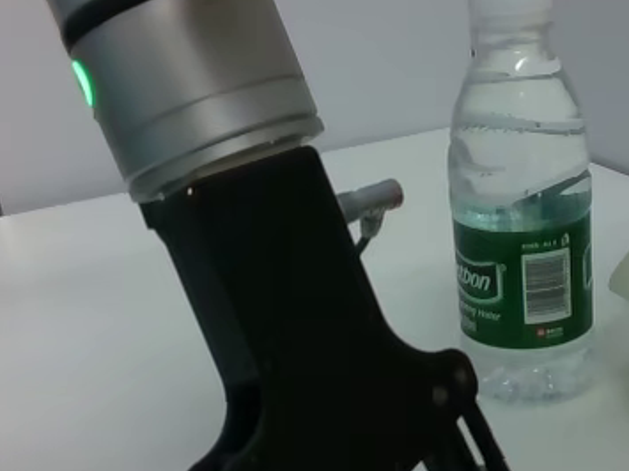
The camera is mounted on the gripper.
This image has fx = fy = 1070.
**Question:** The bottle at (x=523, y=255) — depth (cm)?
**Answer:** Around 43.0 cm.

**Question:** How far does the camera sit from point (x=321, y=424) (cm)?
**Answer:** Around 26.4 cm.

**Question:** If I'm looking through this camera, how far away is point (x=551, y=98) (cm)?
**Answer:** Depth: 42.2 cm.

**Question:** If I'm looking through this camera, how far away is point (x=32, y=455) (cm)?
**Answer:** It's roughly 47.3 cm from the lens.

